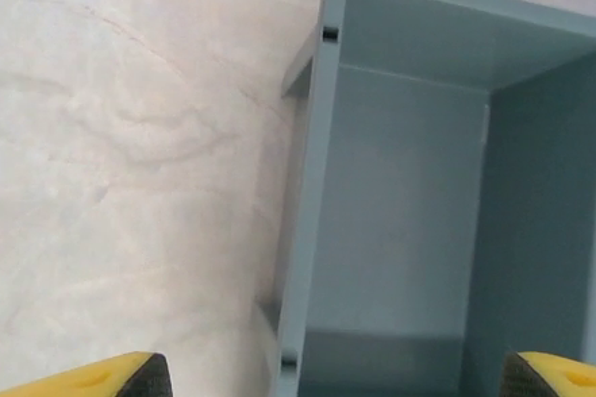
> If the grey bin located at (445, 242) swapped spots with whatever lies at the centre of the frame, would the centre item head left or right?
right
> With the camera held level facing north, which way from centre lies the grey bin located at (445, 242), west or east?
east
